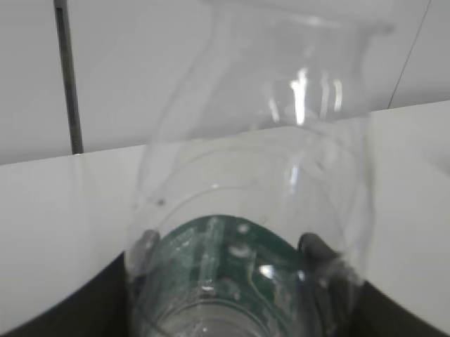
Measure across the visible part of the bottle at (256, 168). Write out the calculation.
Actual span ≈ 19.7 cm
Edge pixels: (143, 160), (370, 177)
Apparent span = √((370 - 143)² + (177 - 160)²) = 228 px
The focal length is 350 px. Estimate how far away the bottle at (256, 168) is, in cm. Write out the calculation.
Depth = focal length · actual span / apparent span = 350 · 19.7 / 228 = 30.2 cm
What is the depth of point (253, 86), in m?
0.34
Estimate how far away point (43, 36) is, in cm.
23.2
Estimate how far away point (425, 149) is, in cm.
36.6
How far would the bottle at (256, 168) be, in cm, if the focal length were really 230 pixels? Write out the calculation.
Depth = focal length · actual span / apparent span = 230 · 19.7 / 228 = 19.9 cm
